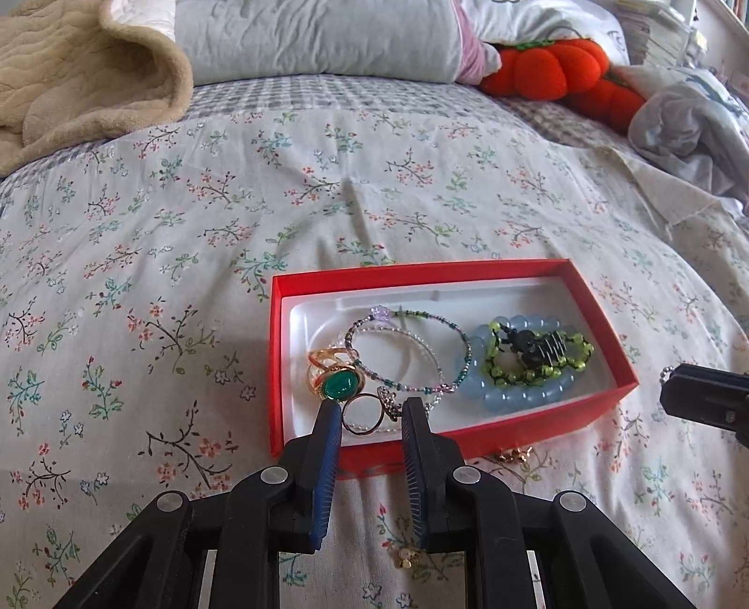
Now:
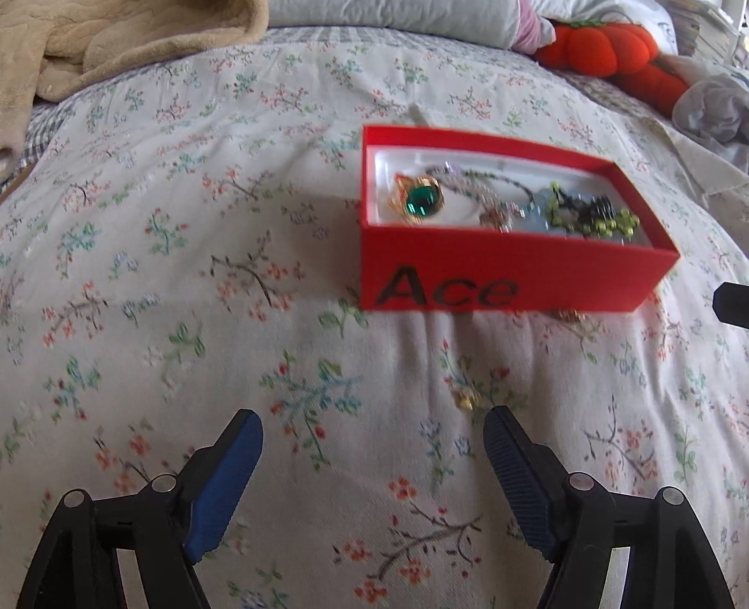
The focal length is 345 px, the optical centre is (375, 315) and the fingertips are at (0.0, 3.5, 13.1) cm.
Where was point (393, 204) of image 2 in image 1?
[311, 385]
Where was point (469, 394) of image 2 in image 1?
[408, 554]
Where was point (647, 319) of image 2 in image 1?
[602, 429]
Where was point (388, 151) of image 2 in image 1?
[305, 301]
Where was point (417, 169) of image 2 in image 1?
[339, 317]
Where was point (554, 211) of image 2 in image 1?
[493, 359]
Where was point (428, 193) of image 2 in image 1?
[345, 379]
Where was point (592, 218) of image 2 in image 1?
[536, 365]
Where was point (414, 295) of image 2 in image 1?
[346, 471]
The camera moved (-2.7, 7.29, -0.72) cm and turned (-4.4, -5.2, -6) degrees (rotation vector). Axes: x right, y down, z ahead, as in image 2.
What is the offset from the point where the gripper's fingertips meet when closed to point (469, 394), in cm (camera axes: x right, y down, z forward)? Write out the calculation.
Same point in image 1: (408, 554)
Lens distortion: too large to triangulate
Depth by eye ≈ 15.4 cm
Right of the camera ≈ 4.4 cm
Down from the camera ≈ 3.7 cm
From the fingertips = (right, down, depth) - fingertips = (4.4, 3.7, 15.4) - (0.0, 3.5, 13.1) = (4.4, 0.2, 2.3) cm
Between the fingers? no
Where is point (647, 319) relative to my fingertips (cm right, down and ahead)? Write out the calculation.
Same point in image 1: (602, 429)
Lens distortion: too large to triangulate
Depth by eye ≈ 17.9 cm
Right of the camera ≈ 18.3 cm
Down from the camera ≈ 0.3 cm
From the fingertips = (right, down, depth) - fingertips = (18.3, 0.3, 17.9) - (0.0, 3.5, 13.1) = (18.3, -3.2, 4.8) cm
Between the fingers? no
